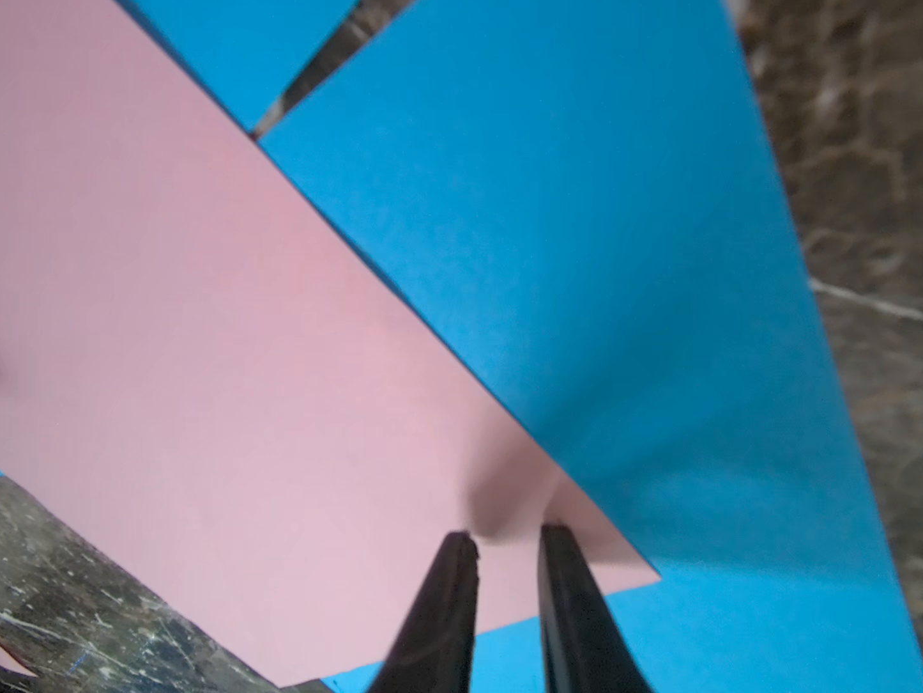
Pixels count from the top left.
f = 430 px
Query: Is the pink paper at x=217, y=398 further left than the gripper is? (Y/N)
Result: Y
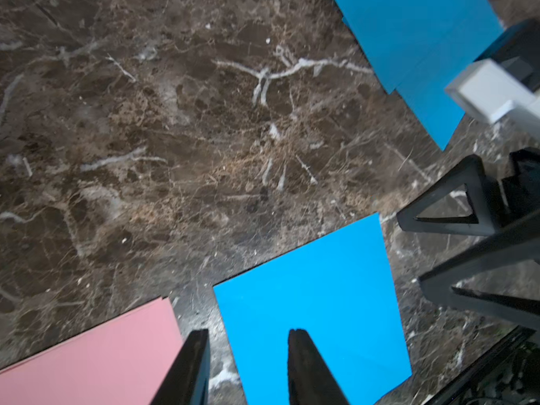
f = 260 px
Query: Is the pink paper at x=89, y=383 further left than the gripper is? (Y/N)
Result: Y
